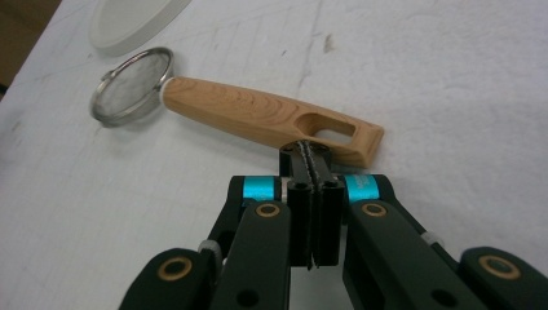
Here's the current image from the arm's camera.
* **width of the smooth pale wooden handle:** 0.7 in
* **depth at the smooth pale wooden handle:** 3.9 in
